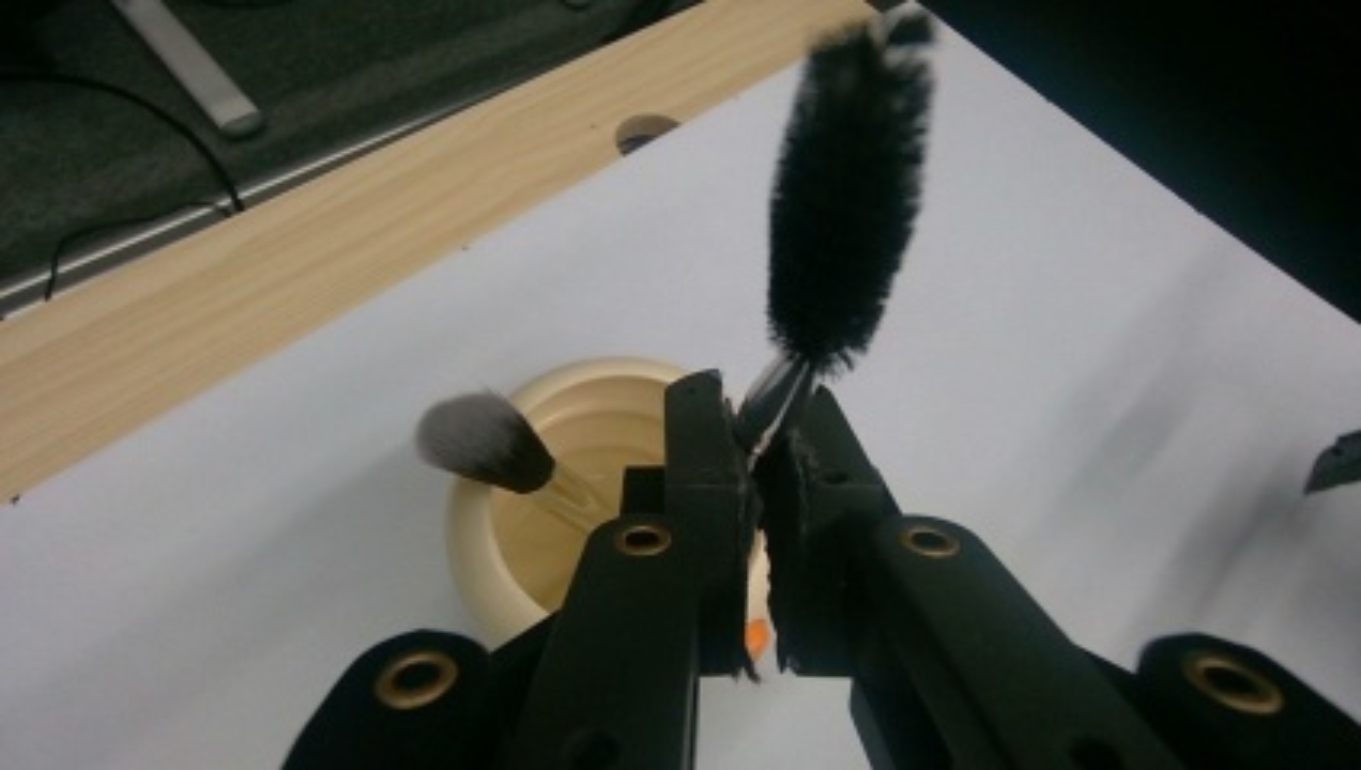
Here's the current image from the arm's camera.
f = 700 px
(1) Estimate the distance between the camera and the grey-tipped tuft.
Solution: approx. 17.2 centimeters
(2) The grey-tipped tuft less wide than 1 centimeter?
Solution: no
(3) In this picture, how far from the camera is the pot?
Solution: approx. 19.0 centimeters
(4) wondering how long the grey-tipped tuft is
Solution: approx. 3.4 centimeters
